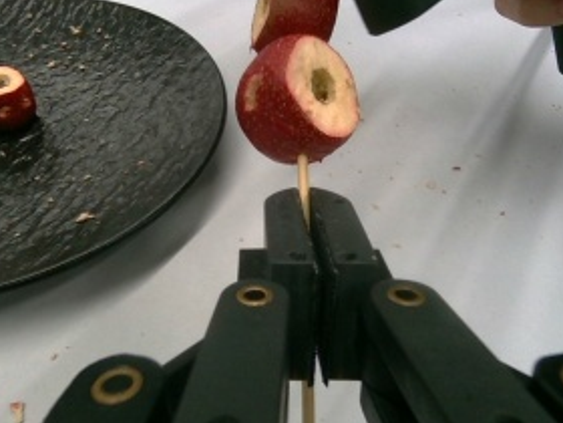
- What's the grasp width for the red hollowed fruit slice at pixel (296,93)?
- around 2.6 centimetres
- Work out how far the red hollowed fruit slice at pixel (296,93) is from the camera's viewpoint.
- around 8.3 centimetres
